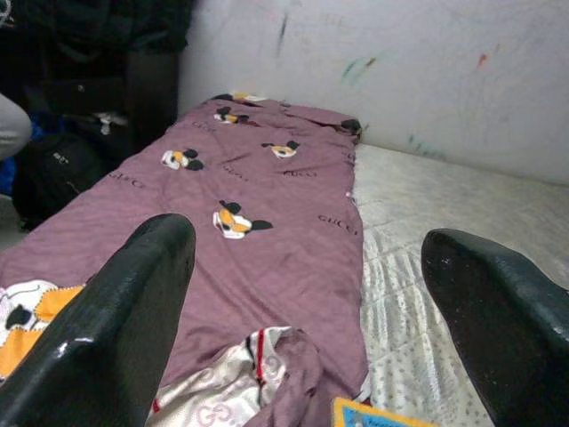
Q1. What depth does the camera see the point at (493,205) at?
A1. 1.131 m.

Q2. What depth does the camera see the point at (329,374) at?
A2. 0.466 m.

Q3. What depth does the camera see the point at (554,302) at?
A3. 0.062 m.

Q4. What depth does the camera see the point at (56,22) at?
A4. 1.012 m.

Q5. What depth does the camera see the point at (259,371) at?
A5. 0.421 m.

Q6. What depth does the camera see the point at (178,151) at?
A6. 1.011 m.

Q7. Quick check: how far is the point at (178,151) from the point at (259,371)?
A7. 0.741 m.

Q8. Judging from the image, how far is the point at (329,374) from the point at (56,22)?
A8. 1.158 m.

